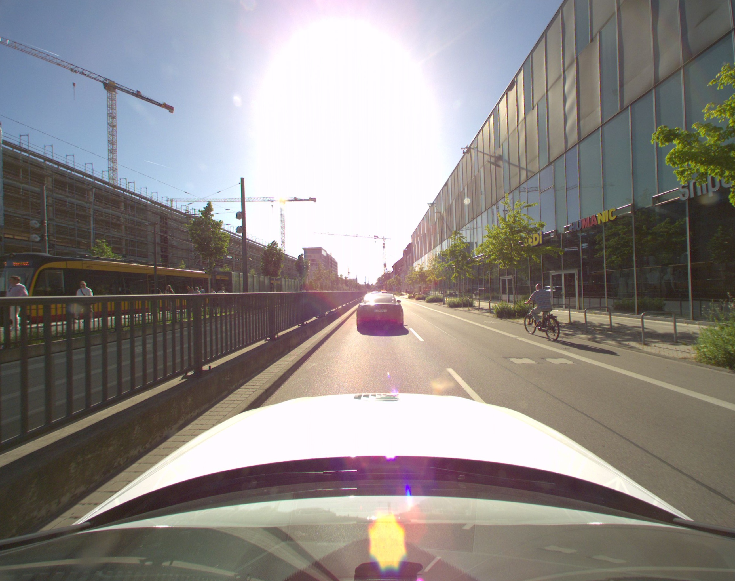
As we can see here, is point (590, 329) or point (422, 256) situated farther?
point (422, 256)

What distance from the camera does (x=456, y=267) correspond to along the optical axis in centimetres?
2437

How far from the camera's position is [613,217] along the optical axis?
41.3 ft

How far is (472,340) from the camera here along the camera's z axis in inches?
336

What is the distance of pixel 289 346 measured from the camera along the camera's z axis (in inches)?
256

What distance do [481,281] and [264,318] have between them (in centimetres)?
2746

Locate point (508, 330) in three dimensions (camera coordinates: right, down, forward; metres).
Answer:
(5.12, 1.57, 10.39)

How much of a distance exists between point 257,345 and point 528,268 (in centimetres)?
2608

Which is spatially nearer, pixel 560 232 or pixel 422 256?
pixel 560 232

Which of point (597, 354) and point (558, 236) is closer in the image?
point (597, 354)

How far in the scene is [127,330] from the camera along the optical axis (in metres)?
2.49

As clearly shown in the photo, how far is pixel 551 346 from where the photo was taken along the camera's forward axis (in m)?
7.48

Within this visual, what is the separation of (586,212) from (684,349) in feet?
33.5

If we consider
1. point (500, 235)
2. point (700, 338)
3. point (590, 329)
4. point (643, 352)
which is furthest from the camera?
point (500, 235)

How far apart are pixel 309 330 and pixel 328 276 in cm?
4698

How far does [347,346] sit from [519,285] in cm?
1892

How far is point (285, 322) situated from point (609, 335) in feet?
32.1

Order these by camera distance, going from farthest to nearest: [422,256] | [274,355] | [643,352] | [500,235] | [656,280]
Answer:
1. [422,256]
2. [656,280]
3. [500,235]
4. [643,352]
5. [274,355]

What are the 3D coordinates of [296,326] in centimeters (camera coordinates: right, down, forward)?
(-221, 109, 798)

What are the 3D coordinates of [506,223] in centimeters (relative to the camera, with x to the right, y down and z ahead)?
(720, -346, 1476)

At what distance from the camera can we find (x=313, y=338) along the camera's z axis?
8.05 m

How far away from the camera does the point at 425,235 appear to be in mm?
59653

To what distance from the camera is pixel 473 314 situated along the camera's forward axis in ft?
57.3
